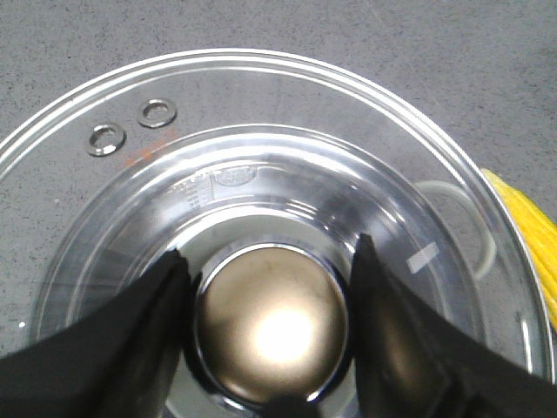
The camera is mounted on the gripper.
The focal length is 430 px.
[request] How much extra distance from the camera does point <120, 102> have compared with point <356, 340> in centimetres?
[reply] 7.0 cm
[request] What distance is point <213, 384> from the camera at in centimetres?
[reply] 10.1 cm
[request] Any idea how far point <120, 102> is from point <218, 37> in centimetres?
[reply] 32.3 cm
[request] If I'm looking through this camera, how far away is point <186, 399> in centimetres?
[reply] 10.7 cm
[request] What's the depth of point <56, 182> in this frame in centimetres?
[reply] 30.1 cm
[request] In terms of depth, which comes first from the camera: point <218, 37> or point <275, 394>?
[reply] point <275, 394>
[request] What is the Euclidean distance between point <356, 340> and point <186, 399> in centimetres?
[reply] 4.5 cm
